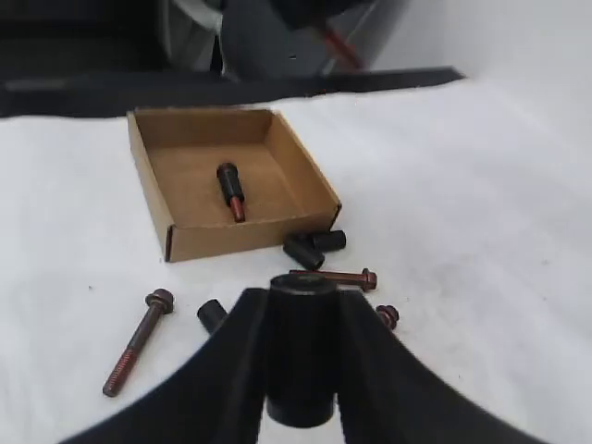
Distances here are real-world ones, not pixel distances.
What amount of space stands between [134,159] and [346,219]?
0.695 ft

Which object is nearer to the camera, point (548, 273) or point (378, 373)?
point (378, 373)

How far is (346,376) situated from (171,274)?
0.274 m

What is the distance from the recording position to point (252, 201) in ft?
1.434

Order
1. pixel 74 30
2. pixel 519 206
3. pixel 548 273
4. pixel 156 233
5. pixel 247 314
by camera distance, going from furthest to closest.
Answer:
pixel 74 30 → pixel 519 206 → pixel 548 273 → pixel 156 233 → pixel 247 314

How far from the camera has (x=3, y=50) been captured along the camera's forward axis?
5.728 ft

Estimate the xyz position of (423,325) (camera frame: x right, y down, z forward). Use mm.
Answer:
(104, 102, 379)

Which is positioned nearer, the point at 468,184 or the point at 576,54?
the point at 468,184

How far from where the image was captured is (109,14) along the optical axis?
2.040m

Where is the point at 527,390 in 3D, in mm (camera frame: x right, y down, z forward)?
(178, 145, 356)

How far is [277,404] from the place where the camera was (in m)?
0.108

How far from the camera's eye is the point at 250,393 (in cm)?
8.5

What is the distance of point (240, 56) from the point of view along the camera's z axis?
1174mm

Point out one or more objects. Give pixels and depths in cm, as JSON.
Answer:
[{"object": "black sleeve", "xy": [302, 360], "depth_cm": 10.5}]

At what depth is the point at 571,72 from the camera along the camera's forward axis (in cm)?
71.2

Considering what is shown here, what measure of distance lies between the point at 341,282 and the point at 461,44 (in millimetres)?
645

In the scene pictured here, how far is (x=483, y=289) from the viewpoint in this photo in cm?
43.1

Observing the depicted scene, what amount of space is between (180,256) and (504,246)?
0.338 m
